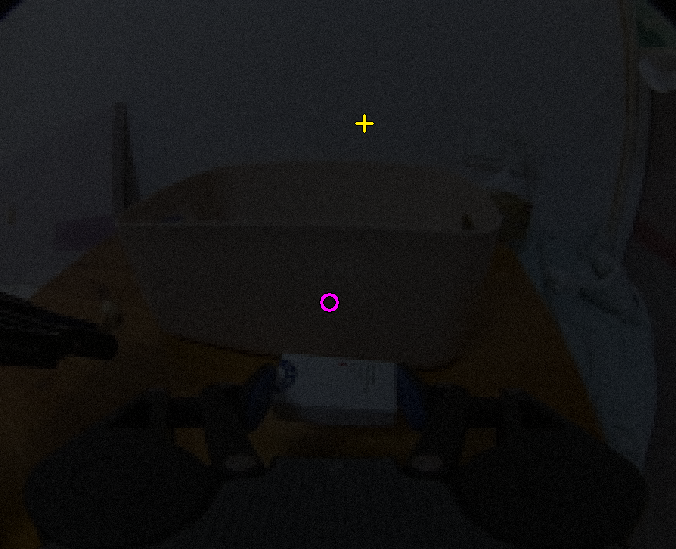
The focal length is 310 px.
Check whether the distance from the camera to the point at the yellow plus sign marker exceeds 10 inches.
yes

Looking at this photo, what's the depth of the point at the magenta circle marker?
approx. 7.6 inches

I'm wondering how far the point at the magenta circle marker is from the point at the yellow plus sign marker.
approx. 19.2 inches

